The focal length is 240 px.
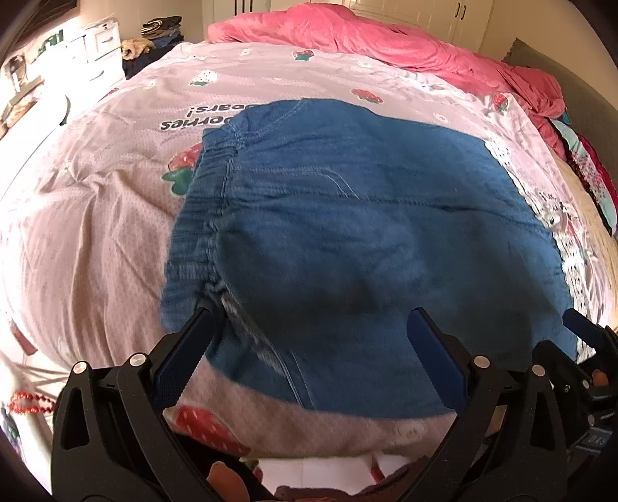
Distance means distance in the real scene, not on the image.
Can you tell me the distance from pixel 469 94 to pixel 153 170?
30.93 inches

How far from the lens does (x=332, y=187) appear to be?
17.8 centimetres

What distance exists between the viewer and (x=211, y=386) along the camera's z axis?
119 millimetres

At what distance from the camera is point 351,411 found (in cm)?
11.0

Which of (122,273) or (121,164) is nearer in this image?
(122,273)

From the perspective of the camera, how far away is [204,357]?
125mm

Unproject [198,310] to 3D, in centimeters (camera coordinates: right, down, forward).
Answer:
(-5.0, 2.9, 9.7)

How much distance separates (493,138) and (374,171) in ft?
1.325

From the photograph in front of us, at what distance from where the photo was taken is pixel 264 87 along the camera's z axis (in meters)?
0.313

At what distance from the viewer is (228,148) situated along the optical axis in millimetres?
198

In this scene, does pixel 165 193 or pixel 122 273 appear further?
pixel 165 193

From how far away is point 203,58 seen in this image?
0.432m

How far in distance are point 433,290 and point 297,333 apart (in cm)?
9.8

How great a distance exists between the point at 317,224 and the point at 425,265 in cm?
8.3

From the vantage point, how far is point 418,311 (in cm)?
9.7

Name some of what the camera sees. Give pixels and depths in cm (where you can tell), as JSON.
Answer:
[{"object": "pink strawberry-print bedspread", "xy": [97, 216]}, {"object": "elastic waistband", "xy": [201, 216], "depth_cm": 15.0}]

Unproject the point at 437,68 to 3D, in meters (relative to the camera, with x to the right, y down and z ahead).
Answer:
(0.442, -0.610, 0.555)

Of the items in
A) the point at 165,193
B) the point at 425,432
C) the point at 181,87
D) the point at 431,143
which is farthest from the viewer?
the point at 181,87
